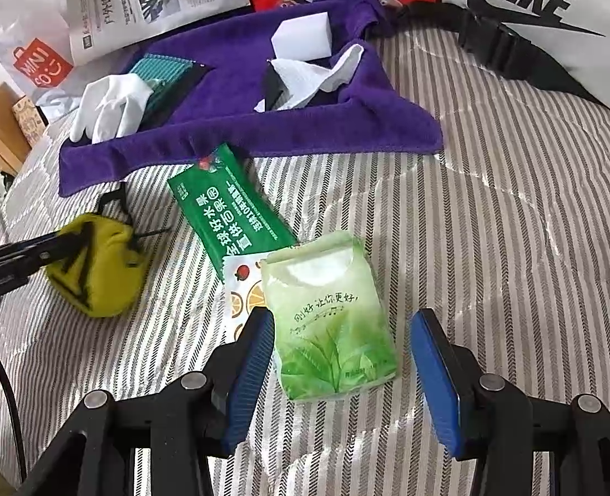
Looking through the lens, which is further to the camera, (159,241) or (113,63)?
(113,63)

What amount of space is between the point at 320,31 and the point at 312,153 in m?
0.122

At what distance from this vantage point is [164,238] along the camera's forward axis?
0.245 m

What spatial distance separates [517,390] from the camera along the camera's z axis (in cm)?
6.7

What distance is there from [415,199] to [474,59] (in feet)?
0.601

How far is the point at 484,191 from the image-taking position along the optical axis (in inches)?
7.61

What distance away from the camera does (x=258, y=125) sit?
231 mm

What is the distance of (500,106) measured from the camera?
0.225 metres

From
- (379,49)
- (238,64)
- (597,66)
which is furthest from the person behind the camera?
(238,64)

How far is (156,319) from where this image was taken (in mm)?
212

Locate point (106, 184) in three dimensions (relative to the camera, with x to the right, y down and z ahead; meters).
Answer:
(-0.206, -0.062, 0.306)

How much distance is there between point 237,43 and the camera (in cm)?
35.6

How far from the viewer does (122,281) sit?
0.716ft

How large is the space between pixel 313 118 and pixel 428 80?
0.125 metres

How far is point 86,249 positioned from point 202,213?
10.0 cm

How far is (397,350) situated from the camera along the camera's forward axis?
0.540ft

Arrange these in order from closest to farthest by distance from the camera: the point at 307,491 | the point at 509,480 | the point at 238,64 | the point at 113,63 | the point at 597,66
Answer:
the point at 509,480 < the point at 307,491 < the point at 597,66 < the point at 238,64 < the point at 113,63

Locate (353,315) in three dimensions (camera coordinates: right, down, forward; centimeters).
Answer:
(2.2, 3.1, 15.2)

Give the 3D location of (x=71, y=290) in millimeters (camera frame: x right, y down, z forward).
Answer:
(-178, 34, 213)

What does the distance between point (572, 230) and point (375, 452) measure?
17.3cm

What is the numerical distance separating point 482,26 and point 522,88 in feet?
0.224

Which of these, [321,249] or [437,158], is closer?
[321,249]

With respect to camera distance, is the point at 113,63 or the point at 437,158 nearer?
the point at 437,158
